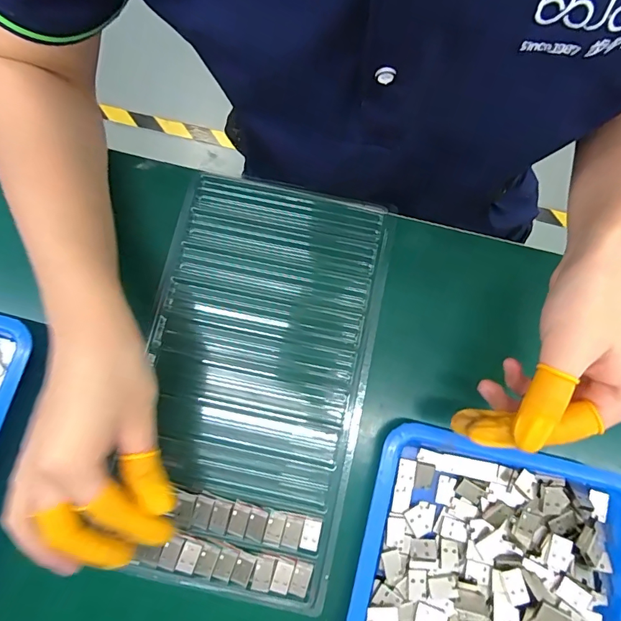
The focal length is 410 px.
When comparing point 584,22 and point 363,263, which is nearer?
point 584,22

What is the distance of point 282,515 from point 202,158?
1.081 meters

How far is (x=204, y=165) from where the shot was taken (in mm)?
1163

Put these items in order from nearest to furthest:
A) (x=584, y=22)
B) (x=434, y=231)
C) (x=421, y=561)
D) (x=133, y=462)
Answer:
(x=584, y=22)
(x=133, y=462)
(x=421, y=561)
(x=434, y=231)

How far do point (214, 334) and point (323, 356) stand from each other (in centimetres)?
8.5

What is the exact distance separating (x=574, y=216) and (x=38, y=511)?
1.167ft

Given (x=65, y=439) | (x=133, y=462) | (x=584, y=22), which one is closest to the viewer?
(x=584, y=22)

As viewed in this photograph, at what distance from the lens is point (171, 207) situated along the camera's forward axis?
1.103 ft

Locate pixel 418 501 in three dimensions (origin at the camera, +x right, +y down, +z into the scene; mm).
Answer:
(74, 131, 279)

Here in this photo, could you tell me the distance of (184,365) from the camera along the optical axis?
0.310 metres

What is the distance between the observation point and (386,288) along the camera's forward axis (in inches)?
12.56

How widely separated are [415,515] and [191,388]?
0.180 meters

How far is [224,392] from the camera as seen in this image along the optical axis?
0.309m

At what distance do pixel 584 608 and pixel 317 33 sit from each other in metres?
0.355

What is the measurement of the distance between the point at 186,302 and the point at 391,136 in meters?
0.187

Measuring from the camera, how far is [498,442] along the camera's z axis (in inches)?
8.32

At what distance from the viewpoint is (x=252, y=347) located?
1.042 feet

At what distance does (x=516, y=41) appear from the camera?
7.41 inches

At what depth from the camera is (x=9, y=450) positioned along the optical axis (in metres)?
0.285

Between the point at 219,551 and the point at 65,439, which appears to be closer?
the point at 65,439

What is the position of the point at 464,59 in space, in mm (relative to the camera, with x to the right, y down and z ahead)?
(76, -123, 200)

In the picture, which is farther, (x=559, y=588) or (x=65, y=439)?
(x=559, y=588)

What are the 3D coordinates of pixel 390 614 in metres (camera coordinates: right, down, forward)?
(0.049, 0.187, 0.250)
